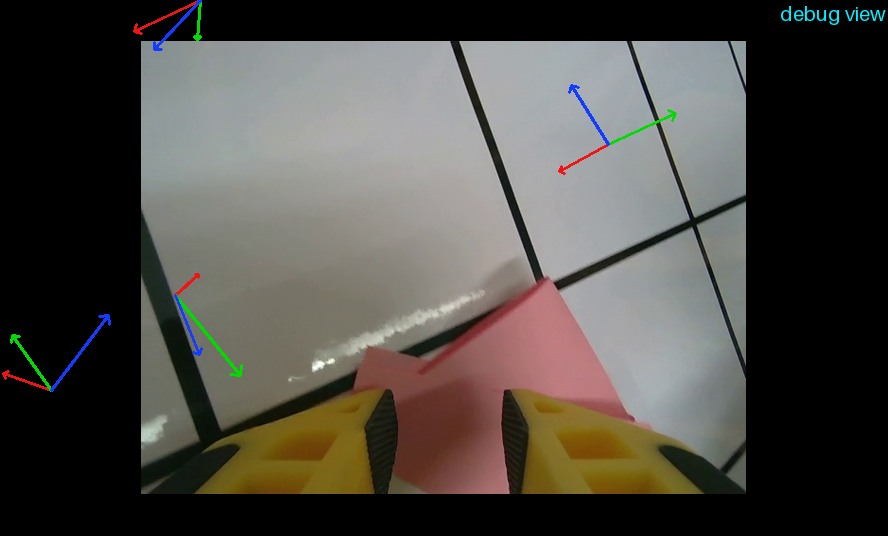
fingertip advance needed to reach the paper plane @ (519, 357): 2.2 centimetres
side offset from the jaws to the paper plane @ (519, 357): right: 2.2 centimetres
